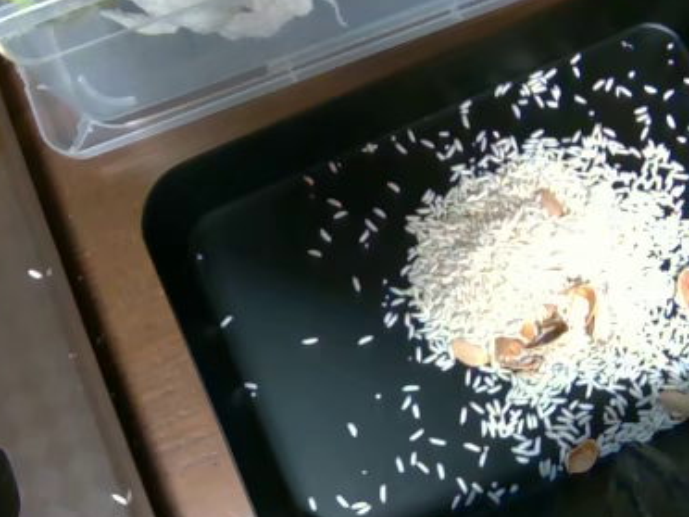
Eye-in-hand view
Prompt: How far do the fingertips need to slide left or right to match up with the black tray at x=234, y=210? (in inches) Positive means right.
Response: -1.2

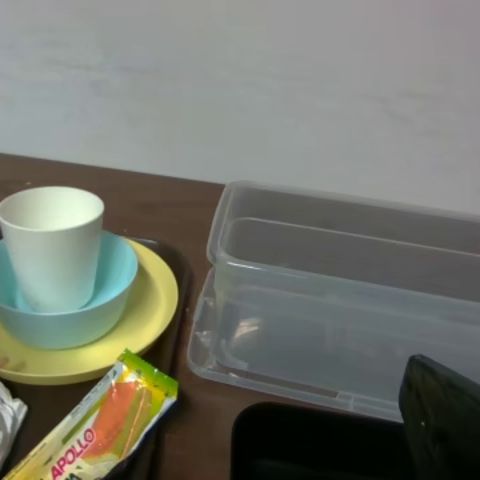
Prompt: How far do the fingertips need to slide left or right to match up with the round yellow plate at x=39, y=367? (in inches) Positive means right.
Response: -3.8

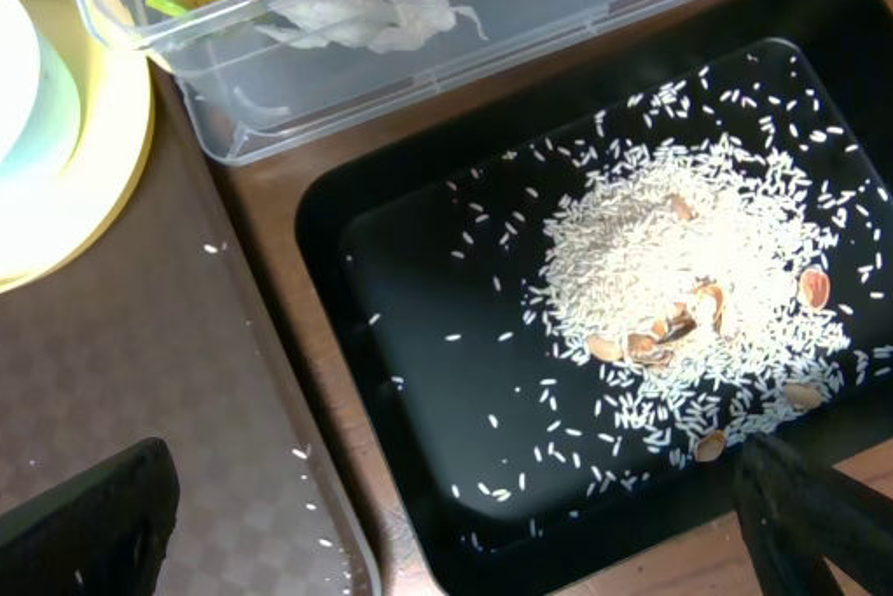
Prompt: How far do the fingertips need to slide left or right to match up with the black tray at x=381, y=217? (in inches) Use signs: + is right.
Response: -1.2

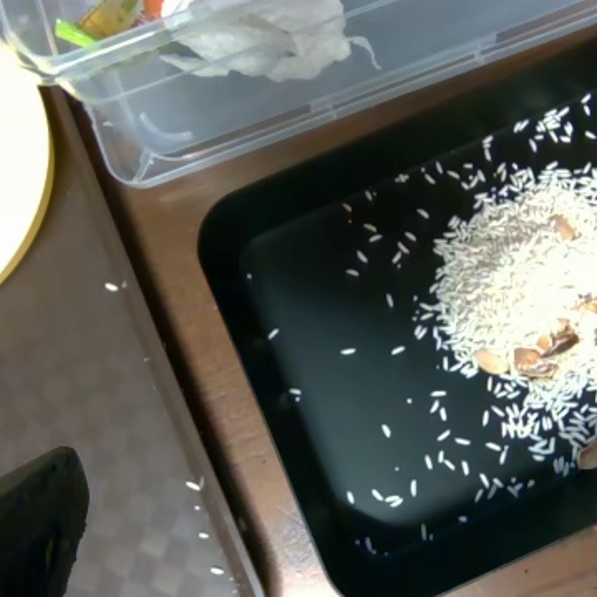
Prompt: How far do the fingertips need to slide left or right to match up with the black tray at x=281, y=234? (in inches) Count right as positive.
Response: -1.2

